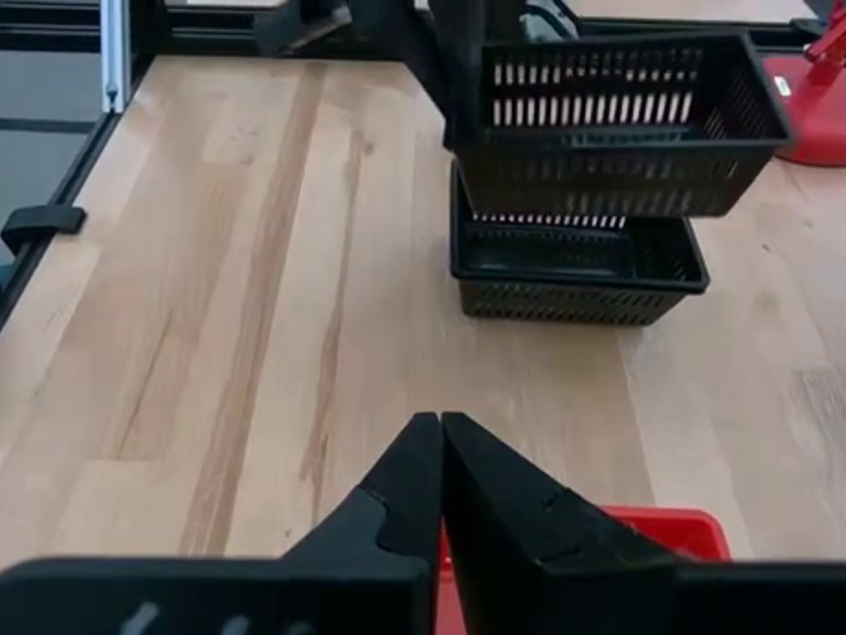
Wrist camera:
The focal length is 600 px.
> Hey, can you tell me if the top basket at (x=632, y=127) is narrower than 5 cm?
No
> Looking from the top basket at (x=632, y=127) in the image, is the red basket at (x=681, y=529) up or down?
Down
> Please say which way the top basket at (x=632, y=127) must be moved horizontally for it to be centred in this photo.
Left
